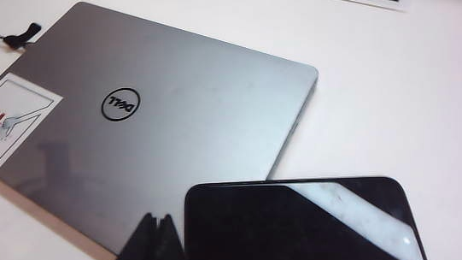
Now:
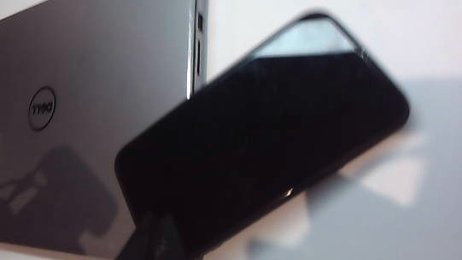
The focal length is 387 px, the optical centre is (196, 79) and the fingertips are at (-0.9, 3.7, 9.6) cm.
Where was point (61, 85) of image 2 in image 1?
[148, 97]
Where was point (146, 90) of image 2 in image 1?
[227, 153]
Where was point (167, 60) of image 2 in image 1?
[257, 142]
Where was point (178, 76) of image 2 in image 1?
[261, 161]
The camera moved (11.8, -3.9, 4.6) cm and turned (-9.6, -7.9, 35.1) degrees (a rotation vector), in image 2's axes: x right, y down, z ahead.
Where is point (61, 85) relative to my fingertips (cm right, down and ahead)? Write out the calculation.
Same point in image 1: (148, 97)
Lens distortion: small
With the camera's turn undone = (148, 97) rotated by (9.6, 7.9, -35.1) degrees = (198, 44)
Shift in x = 198 - 61 = 137 px
Pixels from centre = 198 - 196 = 2 px
Depth = (focal length · move right - pixels from centre · move ahead) / shift = (387 · 11.8 - 2 · 4.6) / 137 = (4566.6 - 9.2) / 137 = 4557.4 / 137 = 33.3 cm
Right of the camera = (x - centre x) · depth / focal length = (61 - 196) · 33.3 / 387 = -11.6 cm
Down from the camera = (y - centre y) · depth / focal length = (85 - 79) · 33.3 / 387 = 0.5 cm
From the fingertips = (right, down, depth) - fingertips = (-11.6, 0.5, 33.3) - (-0.9, 3.7, 9.6) = (-10.7, -3.2, 23.7) cm
Between the fingers? no
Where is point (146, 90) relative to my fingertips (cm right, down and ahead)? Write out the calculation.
Same point in image 1: (227, 153)
Lens distortion: small
With the camera's turn undone = (227, 153) rotated by (9.6, 7.9, -35.1) degrees = (296, 45)
Shift in x = 296 - 146 = 150 px
Pixels from centre = 296 - 196 = 100 px
Depth = (focal length · move right - pixels from centre · move ahead) / shift = (387 · 11.8 - 100 · 4.6) / 150 = (4566.6 - 460) / 150 = 4106.6 / 150 = 27.4 cm
Right of the camera = (x - centre x) · depth / focal length = (146 - 196) · 27.4 / 387 = -3.5 cm
Down from the camera = (y - centre y) · depth / focal length = (90 - 79) · 27.4 / 387 = 0.8 cm
From the fingertips = (right, down, depth) - fingertips = (-3.5, 0.8, 27.4) - (-0.9, 3.7, 9.6) = (-2.6, -2.9, 17.8) cm
Between the fingers? no
